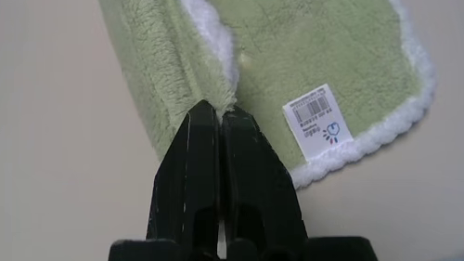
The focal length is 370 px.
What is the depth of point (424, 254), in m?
0.161
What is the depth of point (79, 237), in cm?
16.9
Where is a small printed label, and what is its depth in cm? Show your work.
Pixel: (318, 121)
Endpoints: (304, 95), (329, 149)
Span in pixels = √((329 - 304)² + (149 - 95)²) = 60 px
Real span ≈ 2.7 cm
Depth = focal length · real span / span in pixels = 370 · 2.7 / 60 = 16.7 cm
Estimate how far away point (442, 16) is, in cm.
20.7
